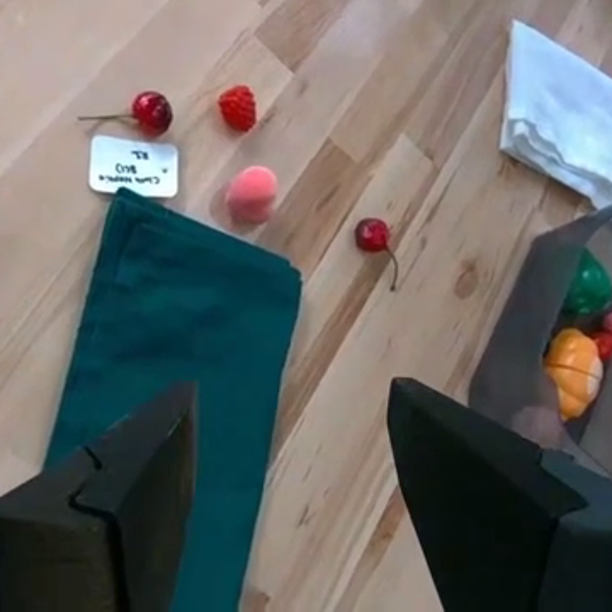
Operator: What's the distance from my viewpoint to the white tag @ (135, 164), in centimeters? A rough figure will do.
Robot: approximately 32 centimeters
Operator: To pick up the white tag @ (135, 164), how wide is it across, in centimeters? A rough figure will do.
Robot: approximately 3 centimeters
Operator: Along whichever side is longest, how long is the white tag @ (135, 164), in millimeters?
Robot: approximately 50 millimeters
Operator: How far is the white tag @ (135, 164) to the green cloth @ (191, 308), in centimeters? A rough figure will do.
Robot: approximately 9 centimeters
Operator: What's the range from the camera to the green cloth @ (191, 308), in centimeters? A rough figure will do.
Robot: approximately 32 centimeters
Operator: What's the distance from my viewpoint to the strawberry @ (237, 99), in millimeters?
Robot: approximately 338 millimeters
